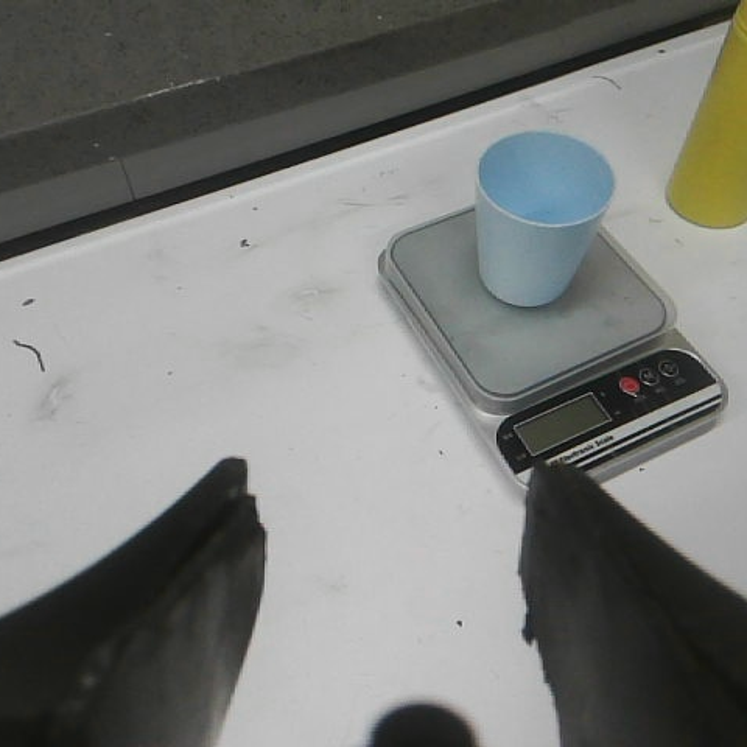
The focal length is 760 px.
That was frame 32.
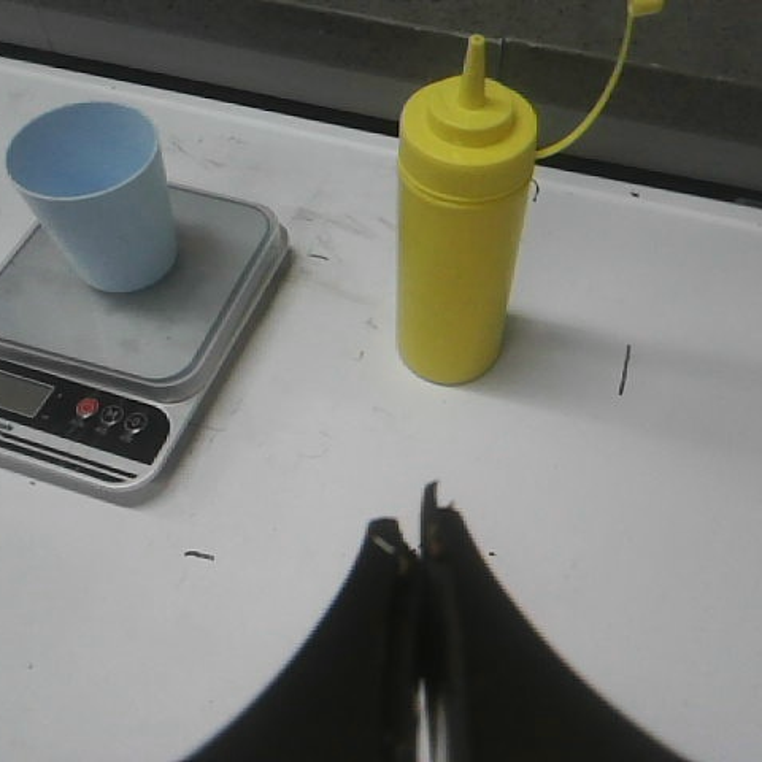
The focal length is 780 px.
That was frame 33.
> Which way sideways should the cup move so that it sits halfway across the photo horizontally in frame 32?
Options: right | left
left
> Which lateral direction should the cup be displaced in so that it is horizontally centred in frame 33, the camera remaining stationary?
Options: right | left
right
